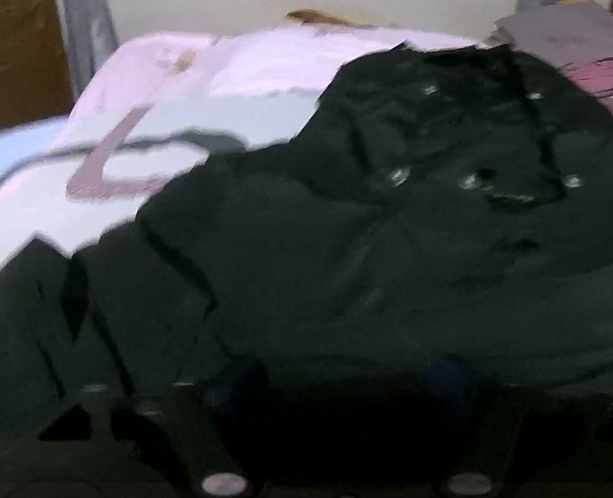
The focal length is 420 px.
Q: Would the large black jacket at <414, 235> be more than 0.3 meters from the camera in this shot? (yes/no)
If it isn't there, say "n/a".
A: no
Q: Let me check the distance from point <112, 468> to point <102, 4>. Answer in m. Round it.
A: 1.76
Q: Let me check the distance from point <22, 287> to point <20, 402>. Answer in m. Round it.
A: 0.07
